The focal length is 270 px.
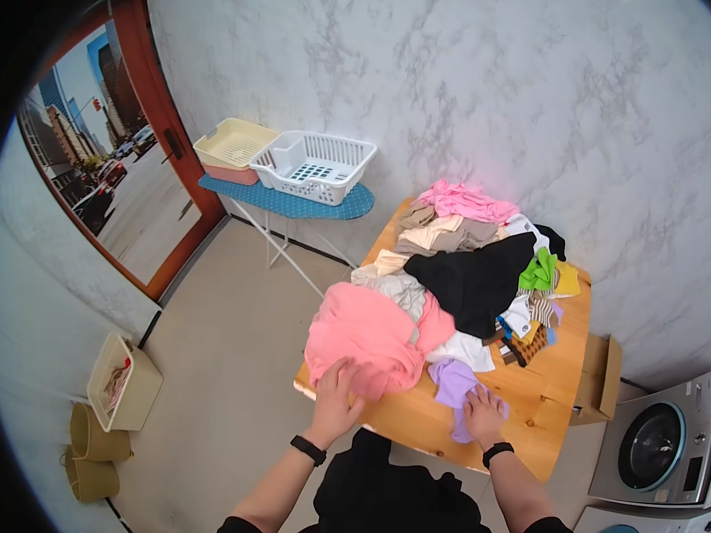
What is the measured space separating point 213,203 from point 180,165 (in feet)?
1.798

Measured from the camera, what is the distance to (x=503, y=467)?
337mm

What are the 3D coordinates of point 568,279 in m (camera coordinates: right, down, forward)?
(0.680, 0.031, 0.687)

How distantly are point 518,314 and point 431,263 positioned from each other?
28.3cm

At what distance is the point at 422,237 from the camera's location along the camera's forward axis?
0.707 metres

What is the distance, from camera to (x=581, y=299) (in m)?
0.655

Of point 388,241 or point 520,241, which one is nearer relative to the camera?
point 520,241

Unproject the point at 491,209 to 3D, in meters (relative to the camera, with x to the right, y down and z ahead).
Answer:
(0.385, -0.170, 0.706)

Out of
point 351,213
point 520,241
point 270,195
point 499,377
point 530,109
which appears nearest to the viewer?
point 530,109

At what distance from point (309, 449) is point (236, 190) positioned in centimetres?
99.1

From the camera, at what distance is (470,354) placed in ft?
2.051

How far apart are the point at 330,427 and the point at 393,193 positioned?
2.713 ft

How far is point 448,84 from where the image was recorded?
57.8cm

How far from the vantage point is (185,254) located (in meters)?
1.867

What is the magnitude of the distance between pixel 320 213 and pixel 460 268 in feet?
1.655

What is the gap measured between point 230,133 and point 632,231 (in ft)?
5.245

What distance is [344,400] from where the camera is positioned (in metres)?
0.434

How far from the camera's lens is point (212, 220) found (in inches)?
79.81

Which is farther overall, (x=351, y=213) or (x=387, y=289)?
(x=351, y=213)

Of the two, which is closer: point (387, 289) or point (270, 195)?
point (387, 289)

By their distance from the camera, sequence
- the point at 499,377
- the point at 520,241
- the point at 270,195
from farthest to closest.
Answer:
the point at 270,195
the point at 520,241
the point at 499,377

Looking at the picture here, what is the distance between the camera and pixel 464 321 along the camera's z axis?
0.608m

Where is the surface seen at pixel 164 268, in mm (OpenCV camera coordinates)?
(-1442, -13, 1686)
